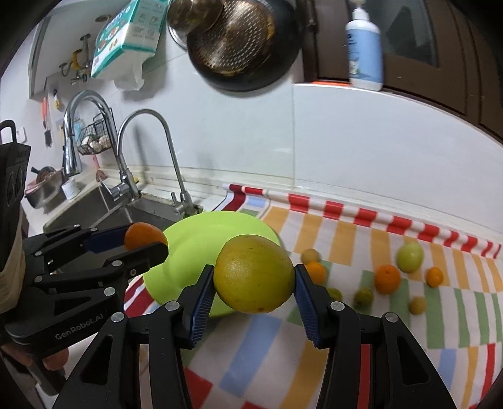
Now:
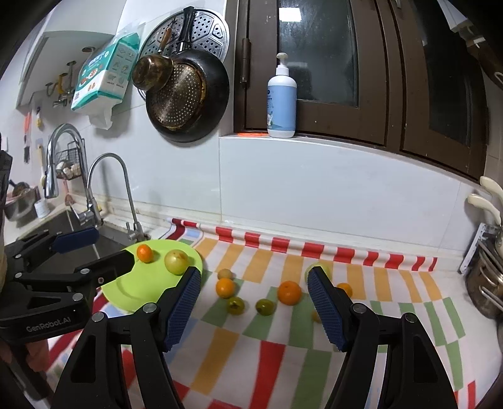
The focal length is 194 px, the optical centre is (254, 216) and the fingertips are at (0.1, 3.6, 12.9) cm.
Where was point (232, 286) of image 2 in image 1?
[322, 271]
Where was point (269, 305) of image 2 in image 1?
[369, 296]
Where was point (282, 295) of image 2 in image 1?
[382, 282]
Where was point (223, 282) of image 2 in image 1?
[313, 266]
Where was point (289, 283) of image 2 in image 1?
[389, 267]
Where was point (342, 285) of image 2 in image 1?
[433, 269]
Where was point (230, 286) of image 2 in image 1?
[320, 272]
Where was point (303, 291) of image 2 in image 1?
[401, 276]
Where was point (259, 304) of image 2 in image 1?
[360, 296]
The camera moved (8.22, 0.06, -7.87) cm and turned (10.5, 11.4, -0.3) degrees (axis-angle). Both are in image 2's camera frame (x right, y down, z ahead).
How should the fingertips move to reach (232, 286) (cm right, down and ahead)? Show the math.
Same point in image 1: (322, 271)
Lens distortion: too large to triangulate
Depth: about 31.4 cm
Right of the camera: about -3.7 cm
Down from the camera: about 11.8 cm
From the fingertips = (right, down, depth) - fingertips = (-3.7, 11.8, 31.4) - (0.1, 3.6, 12.9) = (-3.8, 8.2, 18.5) cm
Is that point where the fingertips would close? no
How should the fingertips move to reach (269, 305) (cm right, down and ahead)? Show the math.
Same point in image 1: (369, 296)
Lens distortion: too large to triangulate
Depth: about 27.9 cm
Right of the camera: about 2.3 cm
Down from the camera: about 13.9 cm
From the fingertips = (right, down, depth) - fingertips = (2.3, 13.9, 27.9) - (0.1, 3.6, 12.9) = (2.2, 10.3, 15.0) cm
Is that point where the fingertips would close? no
